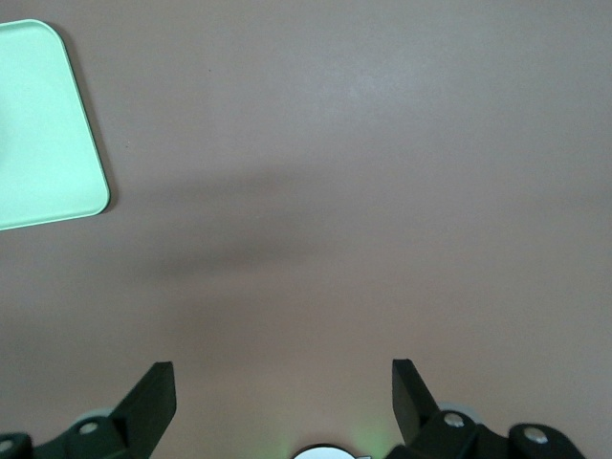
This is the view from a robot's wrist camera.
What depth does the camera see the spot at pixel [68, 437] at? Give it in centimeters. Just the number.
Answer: 10.0
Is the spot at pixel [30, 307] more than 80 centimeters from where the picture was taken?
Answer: No
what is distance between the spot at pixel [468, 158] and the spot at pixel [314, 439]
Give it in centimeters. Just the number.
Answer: 55.2
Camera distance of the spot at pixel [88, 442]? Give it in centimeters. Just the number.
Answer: 9.7
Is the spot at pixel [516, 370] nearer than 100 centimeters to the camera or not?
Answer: Yes
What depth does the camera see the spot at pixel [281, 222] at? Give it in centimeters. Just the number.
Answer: 56.3
